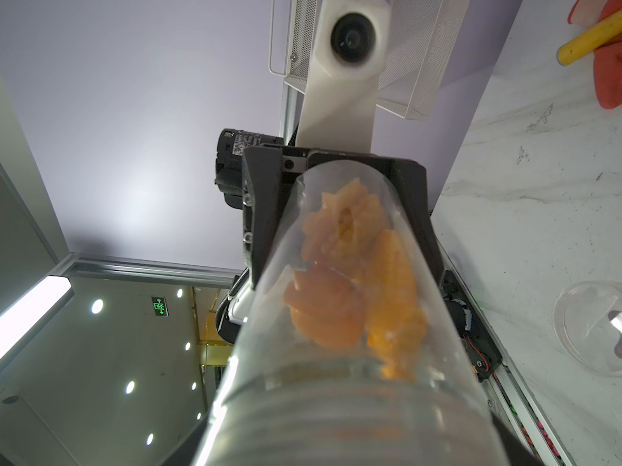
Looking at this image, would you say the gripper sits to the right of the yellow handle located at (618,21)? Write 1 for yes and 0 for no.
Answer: 0
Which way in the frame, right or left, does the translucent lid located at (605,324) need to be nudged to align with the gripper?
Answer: Left
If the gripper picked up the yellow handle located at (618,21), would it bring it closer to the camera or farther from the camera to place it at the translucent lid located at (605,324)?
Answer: Closer
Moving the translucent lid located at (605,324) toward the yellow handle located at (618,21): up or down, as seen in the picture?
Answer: Up
